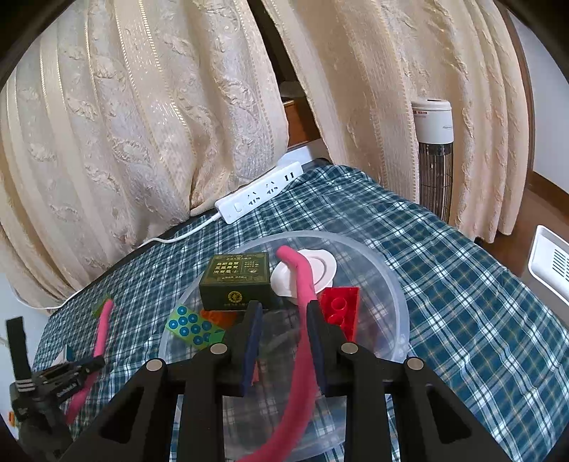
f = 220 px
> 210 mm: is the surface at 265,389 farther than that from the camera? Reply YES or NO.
NO
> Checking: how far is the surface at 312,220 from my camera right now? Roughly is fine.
313 mm from the camera.
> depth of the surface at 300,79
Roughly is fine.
Estimated at 349 mm.
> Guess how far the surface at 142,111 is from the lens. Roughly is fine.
It's roughly 278 mm from the lens.
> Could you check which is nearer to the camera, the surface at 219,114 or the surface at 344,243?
The surface at 344,243 is closest.
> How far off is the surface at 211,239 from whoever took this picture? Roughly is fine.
The depth is 381 mm.
